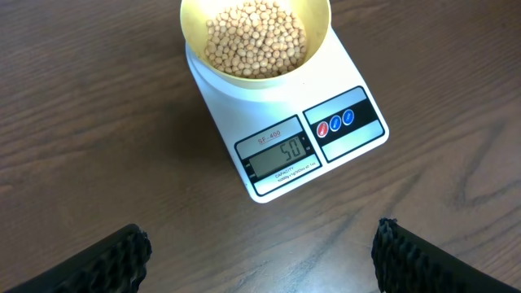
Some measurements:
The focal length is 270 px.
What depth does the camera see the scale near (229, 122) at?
249 mm
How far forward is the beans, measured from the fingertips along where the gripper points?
188 mm
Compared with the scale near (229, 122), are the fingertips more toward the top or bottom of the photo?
Bottom
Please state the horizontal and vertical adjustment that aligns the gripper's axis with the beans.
Left: 7 mm and up: 56 mm
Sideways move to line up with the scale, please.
Left: 31 mm
